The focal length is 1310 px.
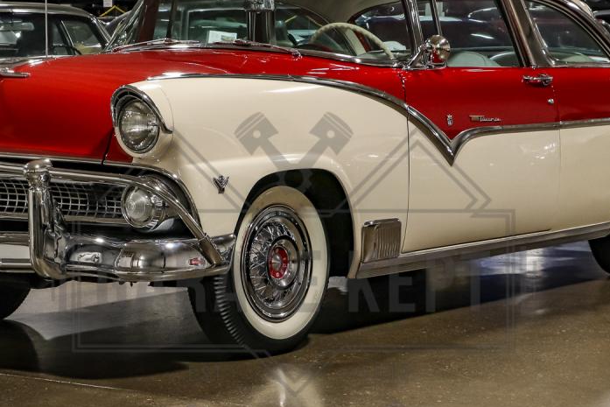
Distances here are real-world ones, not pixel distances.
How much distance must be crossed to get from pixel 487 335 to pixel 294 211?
111 cm

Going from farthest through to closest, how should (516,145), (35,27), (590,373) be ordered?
(35,27) > (516,145) > (590,373)

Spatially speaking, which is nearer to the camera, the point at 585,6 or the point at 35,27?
the point at 585,6

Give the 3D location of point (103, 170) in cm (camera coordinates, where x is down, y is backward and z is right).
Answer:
(-13, -492, -76)

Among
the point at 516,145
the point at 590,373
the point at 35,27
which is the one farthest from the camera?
the point at 35,27

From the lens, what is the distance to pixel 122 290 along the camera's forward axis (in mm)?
6980

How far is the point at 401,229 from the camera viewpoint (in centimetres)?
567

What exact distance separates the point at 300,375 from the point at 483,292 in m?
1.98

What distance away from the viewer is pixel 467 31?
6225 mm

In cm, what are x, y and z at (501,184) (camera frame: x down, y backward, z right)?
(-9, -605, 91)

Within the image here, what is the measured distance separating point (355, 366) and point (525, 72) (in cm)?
181

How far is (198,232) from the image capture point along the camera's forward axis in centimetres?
482

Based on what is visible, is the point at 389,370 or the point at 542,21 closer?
the point at 389,370

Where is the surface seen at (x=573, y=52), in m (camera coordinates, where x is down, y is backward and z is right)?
(-0.78, -6.70, 1.38)

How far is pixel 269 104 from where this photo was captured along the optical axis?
5.12m

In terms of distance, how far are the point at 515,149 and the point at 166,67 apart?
5.77ft

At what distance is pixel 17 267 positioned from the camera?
4954 millimetres

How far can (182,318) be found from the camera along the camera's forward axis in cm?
624

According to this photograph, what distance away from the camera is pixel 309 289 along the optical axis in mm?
5525

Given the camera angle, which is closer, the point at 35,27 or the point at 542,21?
the point at 542,21

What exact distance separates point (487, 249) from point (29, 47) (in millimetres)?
4487

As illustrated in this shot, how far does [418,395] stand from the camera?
4.85m

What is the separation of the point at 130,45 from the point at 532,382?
249cm
